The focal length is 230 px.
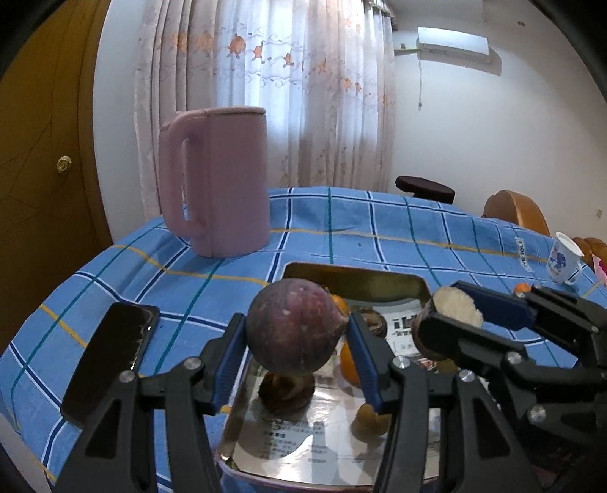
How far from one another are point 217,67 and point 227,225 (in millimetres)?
888

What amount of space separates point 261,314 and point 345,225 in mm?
331

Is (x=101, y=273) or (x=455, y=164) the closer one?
(x=101, y=273)

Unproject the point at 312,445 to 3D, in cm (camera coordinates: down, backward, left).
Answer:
(12.7, -12.1, -1.1)

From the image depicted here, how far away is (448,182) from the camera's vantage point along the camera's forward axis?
2027 millimetres

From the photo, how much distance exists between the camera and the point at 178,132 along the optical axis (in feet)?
0.671

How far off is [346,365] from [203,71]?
1028mm

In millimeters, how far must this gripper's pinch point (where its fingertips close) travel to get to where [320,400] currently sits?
78

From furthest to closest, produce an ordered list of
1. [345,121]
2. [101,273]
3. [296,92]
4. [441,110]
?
[441,110], [345,121], [296,92], [101,273]

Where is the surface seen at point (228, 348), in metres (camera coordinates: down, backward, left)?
(0.036, -0.087, 0.028)

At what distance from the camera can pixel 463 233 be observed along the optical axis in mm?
376

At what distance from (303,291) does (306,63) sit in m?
1.485

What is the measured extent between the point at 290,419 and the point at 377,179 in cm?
234.2

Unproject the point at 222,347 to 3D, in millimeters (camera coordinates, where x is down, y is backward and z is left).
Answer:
(36, -86, 30)

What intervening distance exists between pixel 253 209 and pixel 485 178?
8.554 ft

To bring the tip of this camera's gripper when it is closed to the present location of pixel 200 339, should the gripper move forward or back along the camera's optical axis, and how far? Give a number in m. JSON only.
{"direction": "forward", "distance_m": 0.065}

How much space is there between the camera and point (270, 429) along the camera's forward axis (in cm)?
13.0

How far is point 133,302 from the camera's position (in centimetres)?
22.6

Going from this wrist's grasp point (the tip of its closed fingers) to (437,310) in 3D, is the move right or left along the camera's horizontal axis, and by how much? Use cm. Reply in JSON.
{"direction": "right", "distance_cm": 6.7}

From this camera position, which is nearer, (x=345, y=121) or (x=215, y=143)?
(x=215, y=143)

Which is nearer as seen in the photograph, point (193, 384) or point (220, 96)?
point (193, 384)

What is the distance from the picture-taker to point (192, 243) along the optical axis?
33.0 centimetres

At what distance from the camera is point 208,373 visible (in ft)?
0.233

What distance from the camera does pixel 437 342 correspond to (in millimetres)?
86

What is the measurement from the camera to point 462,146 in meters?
1.760

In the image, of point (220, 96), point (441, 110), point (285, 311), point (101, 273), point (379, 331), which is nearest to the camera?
point (285, 311)

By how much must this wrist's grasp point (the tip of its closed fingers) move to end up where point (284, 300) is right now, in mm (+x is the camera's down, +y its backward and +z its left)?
(-17, 29, 5)
